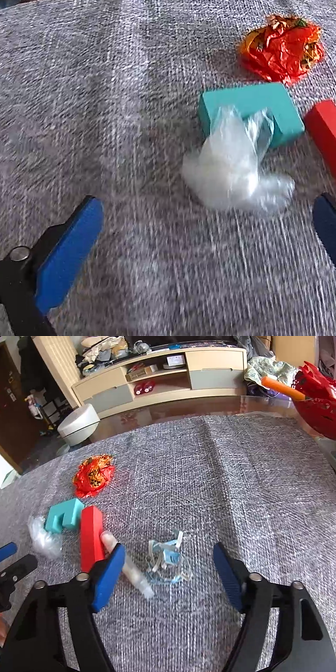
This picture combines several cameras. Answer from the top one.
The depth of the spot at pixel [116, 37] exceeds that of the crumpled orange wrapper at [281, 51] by 3 cm.
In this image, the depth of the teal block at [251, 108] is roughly 16 cm.
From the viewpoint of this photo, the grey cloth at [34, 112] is 18 cm away.
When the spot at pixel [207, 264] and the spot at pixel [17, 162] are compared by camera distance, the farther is the spot at pixel [17, 162].
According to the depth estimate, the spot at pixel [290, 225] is 15 cm from the camera.
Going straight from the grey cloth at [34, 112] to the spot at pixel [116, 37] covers 9 cm.
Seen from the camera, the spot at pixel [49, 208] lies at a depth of 15 cm.
